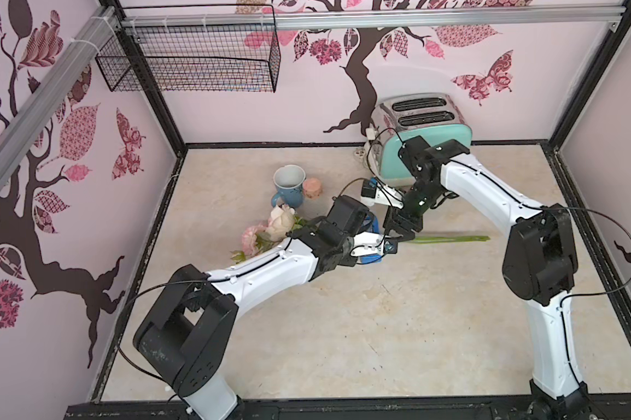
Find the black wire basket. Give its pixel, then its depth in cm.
(175, 55), 122.7 cm
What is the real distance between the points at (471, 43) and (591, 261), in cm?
62.7
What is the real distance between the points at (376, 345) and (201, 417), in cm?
37.6
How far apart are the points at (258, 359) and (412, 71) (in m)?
0.814
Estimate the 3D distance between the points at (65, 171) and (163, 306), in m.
0.492
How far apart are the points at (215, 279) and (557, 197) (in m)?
0.971
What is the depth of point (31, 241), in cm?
71.4
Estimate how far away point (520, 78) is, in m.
1.133
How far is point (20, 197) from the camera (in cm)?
67.6
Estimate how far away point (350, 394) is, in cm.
78.8
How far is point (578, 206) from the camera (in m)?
1.150
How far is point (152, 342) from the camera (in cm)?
46.6
